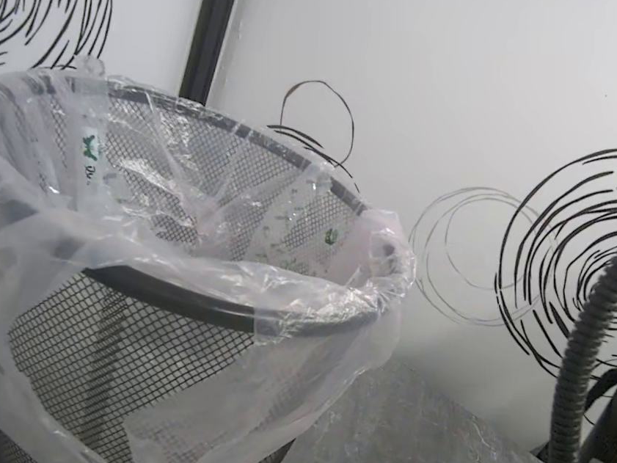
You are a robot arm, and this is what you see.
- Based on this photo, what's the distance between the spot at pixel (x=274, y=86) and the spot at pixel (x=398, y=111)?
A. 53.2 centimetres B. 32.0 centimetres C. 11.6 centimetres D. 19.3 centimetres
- D
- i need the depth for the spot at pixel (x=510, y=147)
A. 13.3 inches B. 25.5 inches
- B
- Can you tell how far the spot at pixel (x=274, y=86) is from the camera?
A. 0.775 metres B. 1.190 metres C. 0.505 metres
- A
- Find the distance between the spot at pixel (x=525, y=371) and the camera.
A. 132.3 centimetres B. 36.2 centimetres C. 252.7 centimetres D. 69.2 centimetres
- D
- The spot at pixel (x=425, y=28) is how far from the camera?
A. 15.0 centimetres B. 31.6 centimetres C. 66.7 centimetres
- C
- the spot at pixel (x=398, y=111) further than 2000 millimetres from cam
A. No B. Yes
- A
